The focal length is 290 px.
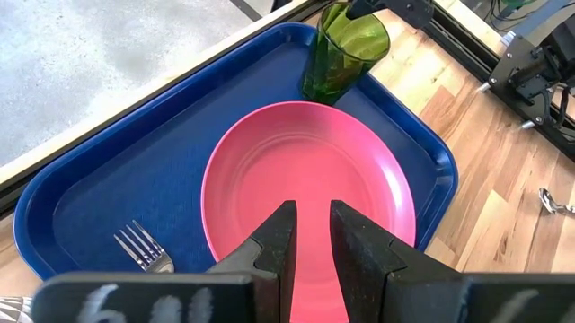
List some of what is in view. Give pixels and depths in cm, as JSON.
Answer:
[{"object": "fork", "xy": [159, 264], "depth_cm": 28.4}]

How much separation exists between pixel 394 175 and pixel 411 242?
85 millimetres

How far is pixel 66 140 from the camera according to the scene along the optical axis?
0.298 meters

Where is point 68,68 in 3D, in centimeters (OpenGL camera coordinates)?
(-92.8, 40.2, -120.9)

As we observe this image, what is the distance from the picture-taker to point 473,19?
2.105ft

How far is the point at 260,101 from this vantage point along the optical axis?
0.395 m

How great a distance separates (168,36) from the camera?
141.3 cm

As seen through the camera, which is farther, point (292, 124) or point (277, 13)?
point (277, 13)

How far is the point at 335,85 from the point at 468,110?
0.308 meters

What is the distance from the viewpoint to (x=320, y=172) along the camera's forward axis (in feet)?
1.211

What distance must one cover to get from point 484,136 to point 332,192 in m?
0.335

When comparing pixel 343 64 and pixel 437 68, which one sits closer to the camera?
pixel 343 64

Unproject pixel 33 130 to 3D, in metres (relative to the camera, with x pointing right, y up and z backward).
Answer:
(-0.961, 0.126, -1.080)

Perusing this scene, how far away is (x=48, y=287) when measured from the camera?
0.035 metres

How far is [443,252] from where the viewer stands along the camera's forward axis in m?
0.392

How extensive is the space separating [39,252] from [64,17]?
1511mm

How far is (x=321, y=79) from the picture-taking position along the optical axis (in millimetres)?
369

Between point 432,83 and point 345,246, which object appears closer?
point 345,246
